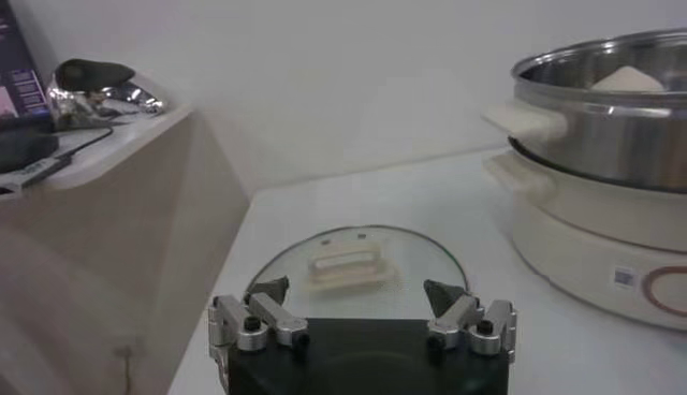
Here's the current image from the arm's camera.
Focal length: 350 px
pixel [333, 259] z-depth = 16.5 inches.
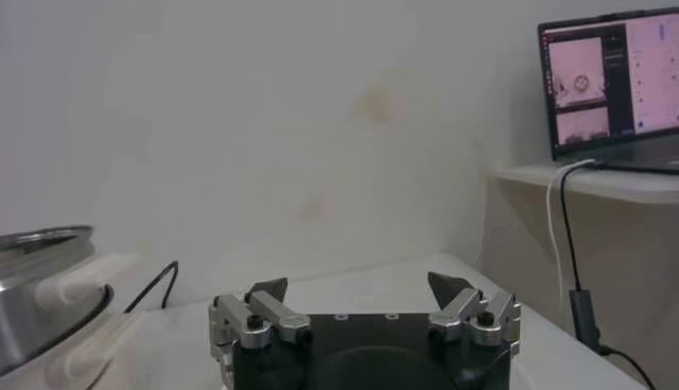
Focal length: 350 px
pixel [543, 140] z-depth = 29.0 inches.
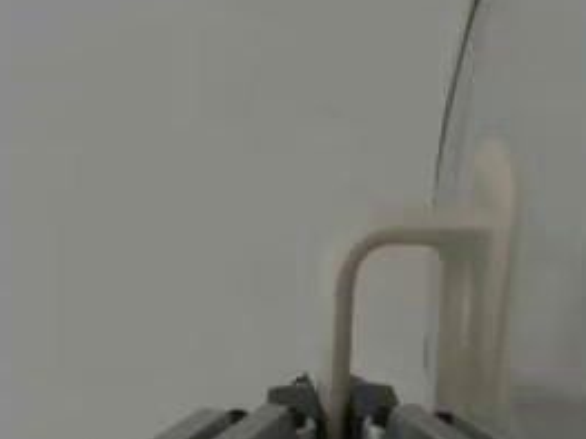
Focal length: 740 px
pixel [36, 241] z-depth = 24.9 inches.
